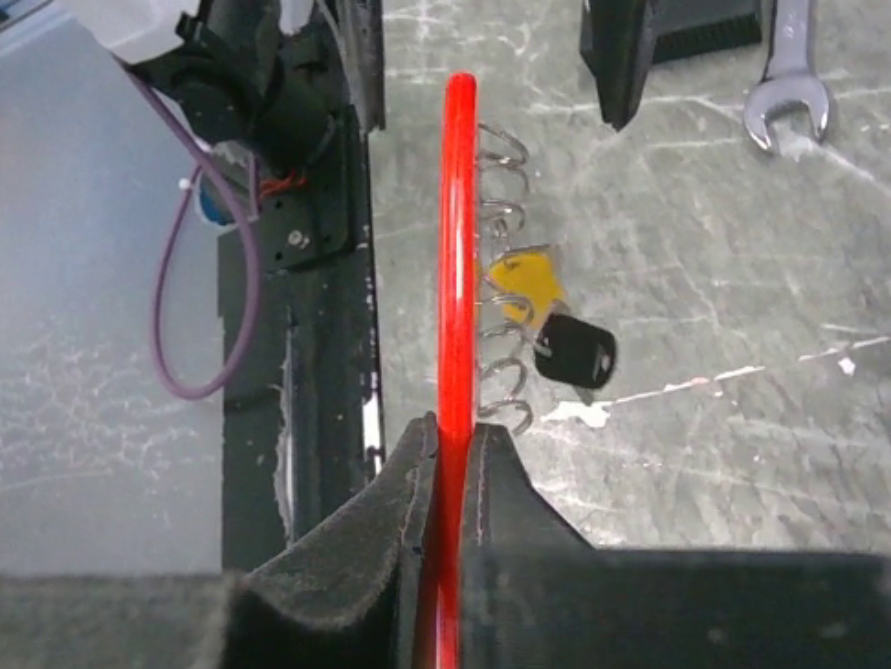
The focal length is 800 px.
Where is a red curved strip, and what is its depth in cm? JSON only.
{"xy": [459, 235], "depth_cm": 15.1}
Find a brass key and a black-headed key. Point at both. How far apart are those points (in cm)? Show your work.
Brass key: at (527, 285), depth ~ 46.4 cm
Black-headed key: at (574, 350), depth ~ 43.5 cm
Offset in the image plane ~ 4.5 cm
Depth offset = 46.4 - 43.5 = 2.9 cm
Distance = sqrt(offset in the image plane**2 + depth offset**2) = sqrt(4.5**2 + 2.9**2) = 5.4 cm
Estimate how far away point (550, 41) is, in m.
0.507
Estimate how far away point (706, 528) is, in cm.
37.9
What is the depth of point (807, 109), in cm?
41.6
